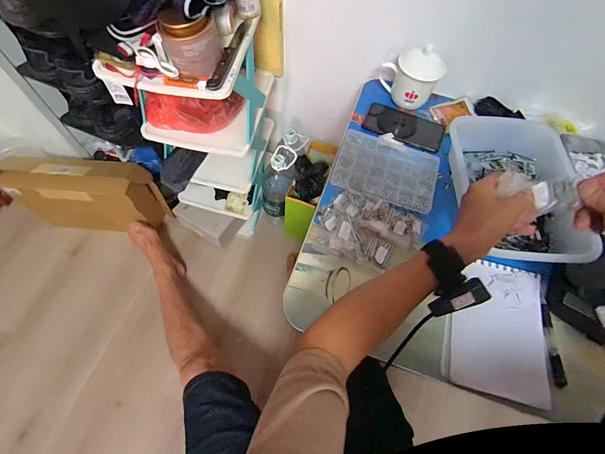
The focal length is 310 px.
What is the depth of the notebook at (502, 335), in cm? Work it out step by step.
Edge pixels: (497, 263), (497, 397)
Actual size: about 21.0 cm
Size in the image = 397 - 263 = 134 px
Distance from the camera = focal length * actual size / size in the image = 310 * 21.0 / 134 = 48.6 cm
